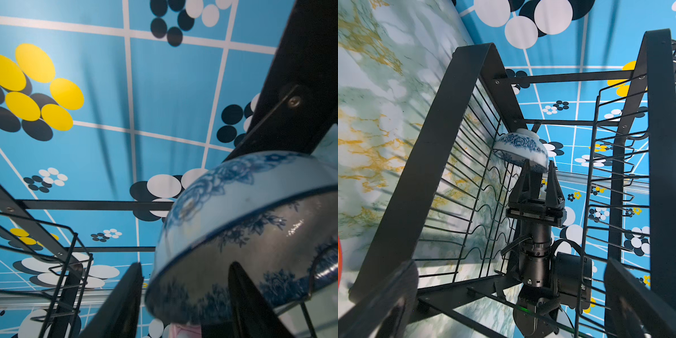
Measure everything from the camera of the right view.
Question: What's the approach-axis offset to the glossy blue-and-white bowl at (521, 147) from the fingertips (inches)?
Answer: Around 10.1 in to go.

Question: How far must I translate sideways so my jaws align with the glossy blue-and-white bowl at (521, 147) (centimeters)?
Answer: Close to 2.5 cm right.

